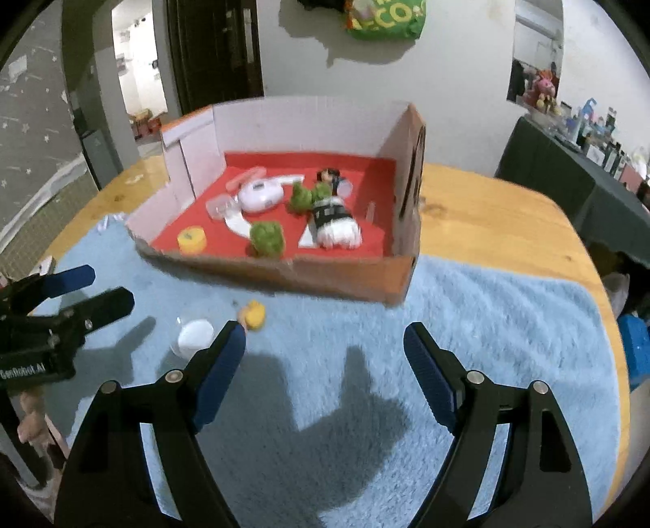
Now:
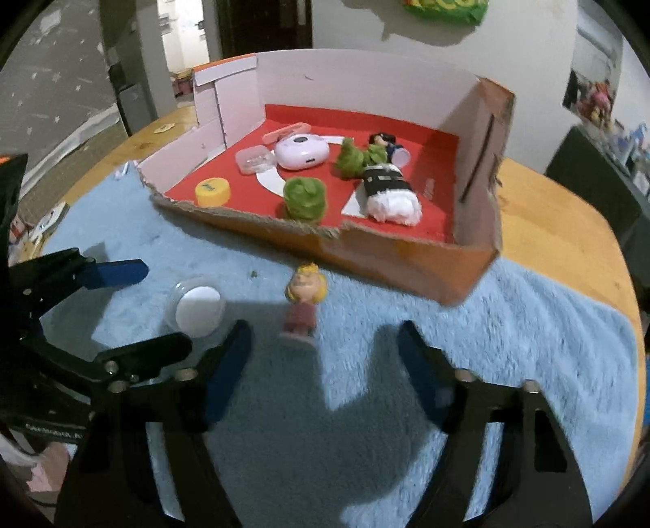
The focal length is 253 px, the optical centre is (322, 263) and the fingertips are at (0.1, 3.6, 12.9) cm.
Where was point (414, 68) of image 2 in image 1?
[350, 105]
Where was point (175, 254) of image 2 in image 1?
[168, 296]
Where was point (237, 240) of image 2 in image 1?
[217, 278]
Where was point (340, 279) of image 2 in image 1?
[302, 297]
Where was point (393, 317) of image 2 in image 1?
[347, 321]
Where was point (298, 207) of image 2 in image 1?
[262, 246]
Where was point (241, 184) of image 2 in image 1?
[214, 230]
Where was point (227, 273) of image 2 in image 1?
[214, 306]
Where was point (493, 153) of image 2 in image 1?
[416, 176]
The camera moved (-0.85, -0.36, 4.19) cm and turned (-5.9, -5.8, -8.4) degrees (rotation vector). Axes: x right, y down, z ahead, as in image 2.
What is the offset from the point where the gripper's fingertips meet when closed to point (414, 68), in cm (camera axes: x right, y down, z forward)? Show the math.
Match in image 1: (350, 105)
Lens distortion: too large to triangulate
Depth by eye: about 18.8 cm
Right of the camera: about 9.5 cm
Down from the camera: about -20.1 cm
Offset = (right, down, depth) - fingertips = (9.5, -20.1, 18.8) - (0.1, 3.6, 12.9) = (9.4, -23.7, 5.9) cm
Between the fingers? no
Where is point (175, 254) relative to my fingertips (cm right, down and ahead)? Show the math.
Match in image 1: (168, 296)
Lens distortion: too large to triangulate
Depth by eye: about 16.2 cm
Right of the camera: about -10.7 cm
Down from the camera: about -0.6 cm
Offset = (right, down, depth) - fingertips = (-10.7, -0.6, 16.2) - (0.1, 3.6, 12.9) = (-10.8, -4.2, 3.3) cm
Between the fingers? no
